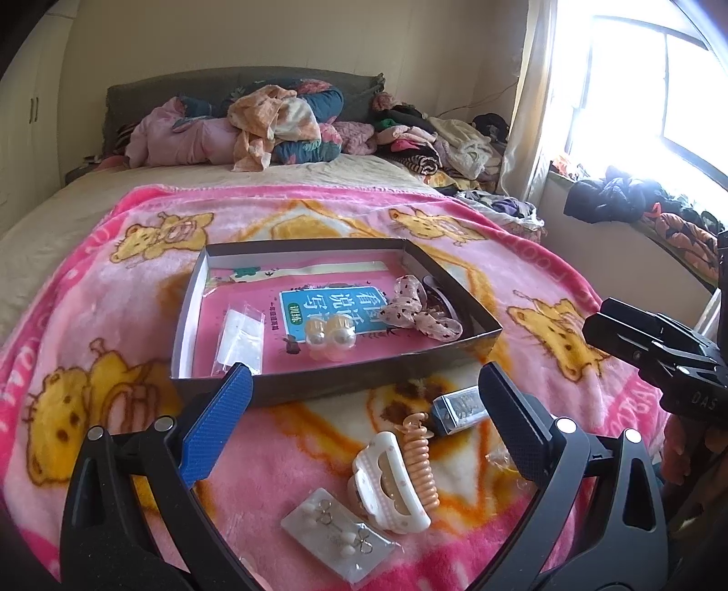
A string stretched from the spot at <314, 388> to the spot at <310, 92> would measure one thousand four hundred forty-nine millimetres.
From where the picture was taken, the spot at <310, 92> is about one thousand one hundred forty-nine millimetres away.
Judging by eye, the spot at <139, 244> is three hundred seventy-eight millimetres from the camera.
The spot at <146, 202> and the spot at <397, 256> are six hundred five millimetres apart.
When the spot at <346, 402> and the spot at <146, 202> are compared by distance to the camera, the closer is the spot at <346, 402>.
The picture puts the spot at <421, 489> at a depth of one hundred fifty-one millimetres.
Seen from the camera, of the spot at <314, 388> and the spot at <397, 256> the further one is the spot at <397, 256>.
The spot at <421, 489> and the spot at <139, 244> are five hundred forty-one millimetres apart.
